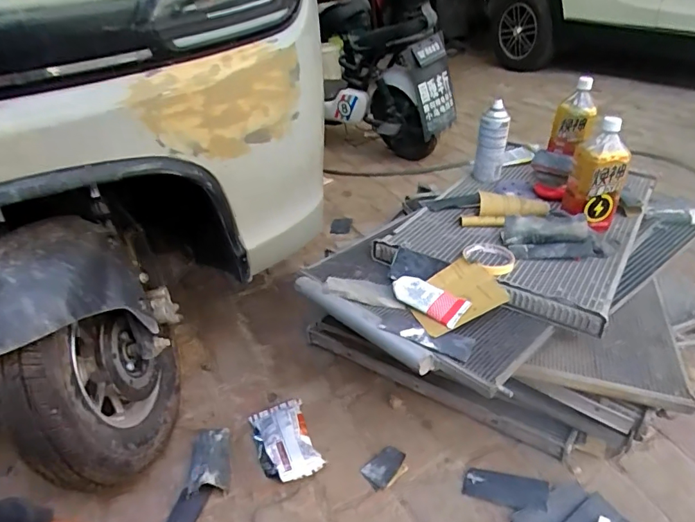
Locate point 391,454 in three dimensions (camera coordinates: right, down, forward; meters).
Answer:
(0.080, 0.350, 0.875)

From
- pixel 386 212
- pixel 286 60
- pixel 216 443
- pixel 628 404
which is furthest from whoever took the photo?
pixel 386 212

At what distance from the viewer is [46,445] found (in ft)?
2.321

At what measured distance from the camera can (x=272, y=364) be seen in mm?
1140

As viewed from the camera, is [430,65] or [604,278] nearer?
[604,278]

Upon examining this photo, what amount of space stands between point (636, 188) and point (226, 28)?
930 mm

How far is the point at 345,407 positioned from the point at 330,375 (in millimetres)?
99

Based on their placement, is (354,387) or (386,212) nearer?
(354,387)

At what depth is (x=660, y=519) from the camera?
0.754 meters

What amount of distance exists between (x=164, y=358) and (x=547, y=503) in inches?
29.41

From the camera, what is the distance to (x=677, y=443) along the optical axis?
0.833 m

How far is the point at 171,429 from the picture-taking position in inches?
39.25

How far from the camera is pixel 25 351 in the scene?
27.14 inches

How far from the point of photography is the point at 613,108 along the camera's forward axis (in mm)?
2335

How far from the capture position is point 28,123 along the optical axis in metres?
0.610

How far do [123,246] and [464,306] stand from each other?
0.583 meters

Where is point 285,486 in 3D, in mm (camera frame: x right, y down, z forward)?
(-109, 398, 858)

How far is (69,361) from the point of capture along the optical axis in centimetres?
73.1

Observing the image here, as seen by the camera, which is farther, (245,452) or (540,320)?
(245,452)

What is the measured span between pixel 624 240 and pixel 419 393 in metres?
0.492

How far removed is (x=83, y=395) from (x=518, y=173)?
1000 millimetres

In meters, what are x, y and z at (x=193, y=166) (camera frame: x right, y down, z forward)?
(-0.235, -0.144, 0.743)

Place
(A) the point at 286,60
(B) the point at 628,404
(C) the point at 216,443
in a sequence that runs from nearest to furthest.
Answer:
1. (B) the point at 628,404
2. (A) the point at 286,60
3. (C) the point at 216,443
